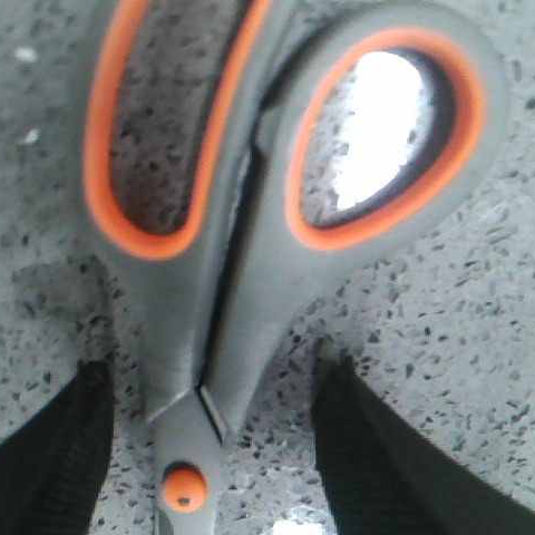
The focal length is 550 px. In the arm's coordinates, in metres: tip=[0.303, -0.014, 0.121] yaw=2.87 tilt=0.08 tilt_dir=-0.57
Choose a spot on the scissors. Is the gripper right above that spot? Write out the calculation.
Scissors: pixel (230, 278)
Spot straight below the gripper: (220, 384)
Error right in the image ≈ 0.002 m
Error up in the image ≈ 0.024 m
Image right, in the arm's axes = (cos(yaw), sin(yaw)) = (cos(2.87), sin(2.87)) = (-0.963, 0.268)
Image up, in the arm's axes = (-sin(yaw), cos(yaw)) = (-0.268, -0.963)
Move = error right × image right + error up × image up = 0.002 × (-0.963, 0.268) + 0.024 × (-0.268, -0.963) = (-0.008, -0.023) m
New position = tip + move = (0.303, -0.014) + (-0.008, -0.023) = (0.295, -0.037) m
Length of the move = √((-0.008)² + (-0.023)²) = 0.024 m
Lined up (within 0.02 m)? 0.024 ≥ 0.02, so no
